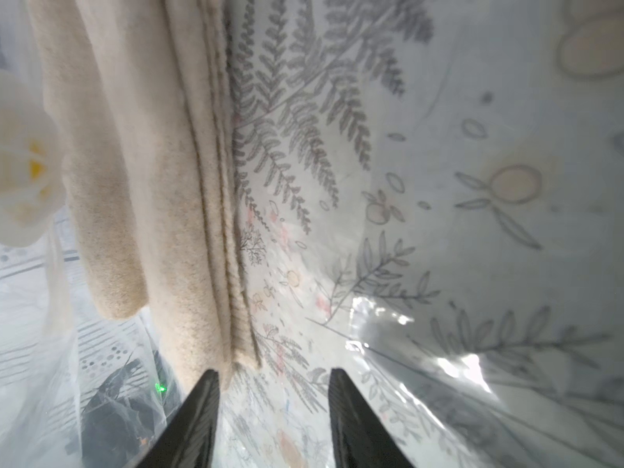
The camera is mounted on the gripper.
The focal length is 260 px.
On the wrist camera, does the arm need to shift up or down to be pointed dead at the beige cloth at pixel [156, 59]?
up

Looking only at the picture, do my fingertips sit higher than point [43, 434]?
yes

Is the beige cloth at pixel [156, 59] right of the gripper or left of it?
left

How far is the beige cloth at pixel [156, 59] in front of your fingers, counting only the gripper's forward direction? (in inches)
2.9 inches

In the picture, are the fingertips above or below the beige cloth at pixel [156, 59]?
below

